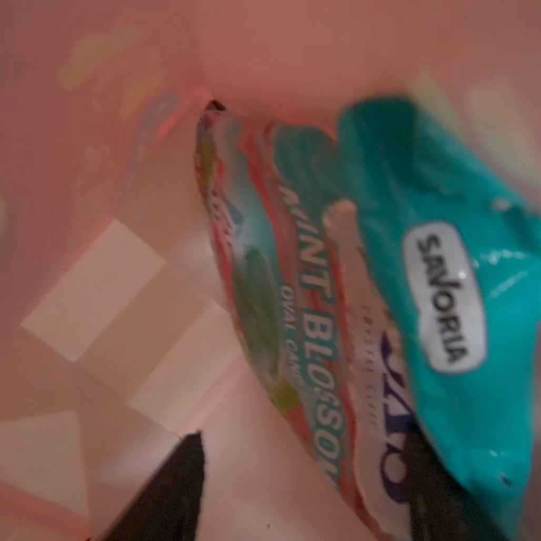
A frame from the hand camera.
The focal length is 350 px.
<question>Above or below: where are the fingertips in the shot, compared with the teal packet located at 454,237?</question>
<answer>below</answer>
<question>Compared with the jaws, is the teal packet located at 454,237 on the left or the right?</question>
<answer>right</answer>
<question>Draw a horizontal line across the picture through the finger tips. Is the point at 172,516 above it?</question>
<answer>no</answer>
